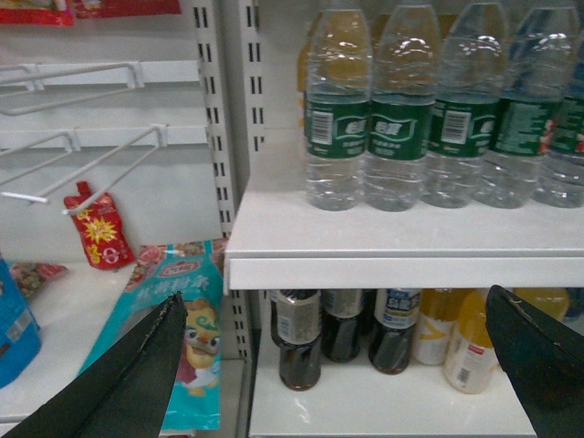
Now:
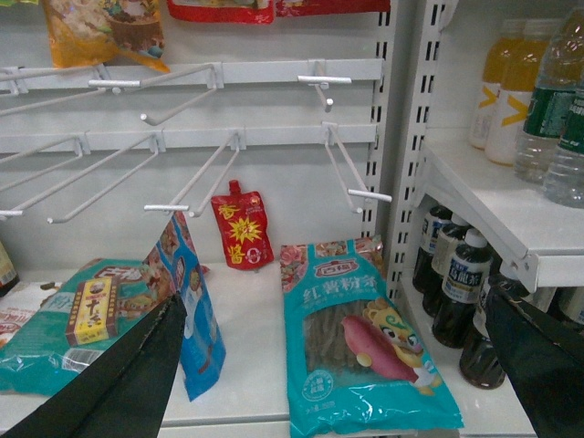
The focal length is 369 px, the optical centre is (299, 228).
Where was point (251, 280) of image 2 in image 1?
[106, 279]
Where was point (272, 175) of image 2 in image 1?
[120, 176]
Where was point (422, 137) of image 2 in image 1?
[263, 138]
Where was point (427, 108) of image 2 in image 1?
[261, 109]
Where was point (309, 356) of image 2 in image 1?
hidden
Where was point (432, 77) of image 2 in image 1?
[260, 78]
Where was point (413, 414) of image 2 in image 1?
[171, 414]
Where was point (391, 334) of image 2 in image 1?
[192, 334]
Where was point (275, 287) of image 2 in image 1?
[125, 287]
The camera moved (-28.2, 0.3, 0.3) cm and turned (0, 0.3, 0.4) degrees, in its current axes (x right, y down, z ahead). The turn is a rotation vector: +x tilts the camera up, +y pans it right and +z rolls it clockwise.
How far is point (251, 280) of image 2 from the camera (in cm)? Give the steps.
Match in image 1: (106, 279)
Lens distortion: small
With the camera's turn undone = (106, 279) rotated by (0, -0.3, -0.4) degrees = (104, 280)
Parallax in x = 104 - 251 = -147 px
Pixels from centre = 104 - 299 = -195 px
Depth = (focal length * move right - pixels from centre * move ahead) / parallax = (369 * (-28.2) - (-195) * 0.3) / (-147) = (-10405.8 - (-58.5)) / (-147) = -10347.3 / (-147) = 70.4 cm
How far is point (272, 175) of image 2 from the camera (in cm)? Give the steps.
Match in image 1: (120, 176)
Lens distortion: small
With the camera's turn undone = (120, 176) rotated by (0, -0.3, -0.4) degrees = (117, 177)
Parallax in x = 117 - 272 = -155 px
Pixels from centre = 117 - 299 = -182 px
Depth = (focal length * move right - pixels from centre * move ahead) / parallax = (369 * (-28.2) - (-182) * 0.3) / (-155) = (-10405.8 - (-54.6)) / (-155) = -10351.2 / (-155) = 66.8 cm
